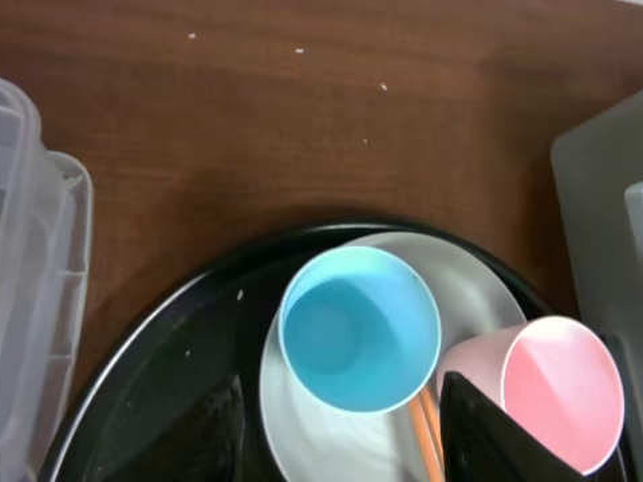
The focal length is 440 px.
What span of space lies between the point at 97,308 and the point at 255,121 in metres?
0.162

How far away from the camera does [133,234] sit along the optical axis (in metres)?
0.278

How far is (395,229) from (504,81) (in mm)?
196

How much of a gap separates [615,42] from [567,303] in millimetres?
292

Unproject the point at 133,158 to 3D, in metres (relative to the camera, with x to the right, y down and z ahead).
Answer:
(-0.123, -0.054, 0.292)

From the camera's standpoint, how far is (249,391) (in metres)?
0.266

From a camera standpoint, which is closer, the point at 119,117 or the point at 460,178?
the point at 119,117

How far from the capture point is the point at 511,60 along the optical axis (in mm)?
389

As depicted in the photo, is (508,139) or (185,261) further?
(508,139)

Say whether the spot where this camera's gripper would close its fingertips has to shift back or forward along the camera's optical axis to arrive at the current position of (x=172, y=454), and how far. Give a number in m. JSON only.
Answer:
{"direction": "back", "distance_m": 0.033}

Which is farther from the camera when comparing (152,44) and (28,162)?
(152,44)

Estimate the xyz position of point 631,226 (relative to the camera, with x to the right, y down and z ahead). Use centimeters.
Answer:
(21.9, -1.0, 29.3)

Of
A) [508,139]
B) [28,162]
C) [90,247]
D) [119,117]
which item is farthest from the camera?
[508,139]

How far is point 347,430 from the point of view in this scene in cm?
26.9

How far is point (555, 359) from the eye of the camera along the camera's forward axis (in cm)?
23.8

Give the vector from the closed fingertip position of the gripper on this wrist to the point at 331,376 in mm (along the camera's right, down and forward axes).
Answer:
(2, 47, 165)

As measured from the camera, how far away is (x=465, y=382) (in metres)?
0.085

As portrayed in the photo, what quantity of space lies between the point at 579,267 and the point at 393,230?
0.162m

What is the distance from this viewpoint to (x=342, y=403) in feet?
0.658

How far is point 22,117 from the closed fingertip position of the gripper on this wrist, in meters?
0.173

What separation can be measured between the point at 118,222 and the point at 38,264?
1.91 inches

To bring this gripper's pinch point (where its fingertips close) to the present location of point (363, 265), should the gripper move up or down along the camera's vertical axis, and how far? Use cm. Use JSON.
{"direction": "up", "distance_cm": 2.1}

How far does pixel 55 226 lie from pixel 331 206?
0.563 feet

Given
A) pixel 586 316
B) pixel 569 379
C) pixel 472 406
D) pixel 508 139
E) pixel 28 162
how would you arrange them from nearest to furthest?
pixel 472 406, pixel 28 162, pixel 569 379, pixel 586 316, pixel 508 139

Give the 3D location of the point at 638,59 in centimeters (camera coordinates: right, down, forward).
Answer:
(32.8, -18.8, 42.8)

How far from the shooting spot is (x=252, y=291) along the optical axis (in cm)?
28.0

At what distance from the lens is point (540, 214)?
0.353 metres
